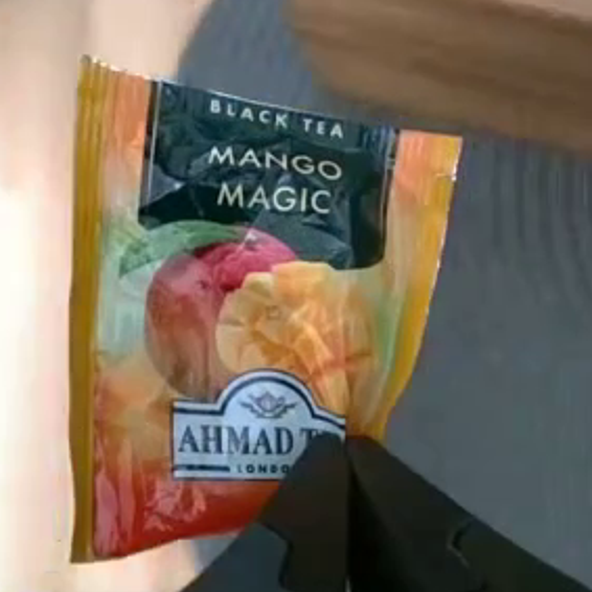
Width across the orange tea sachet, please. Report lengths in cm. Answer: 5.6
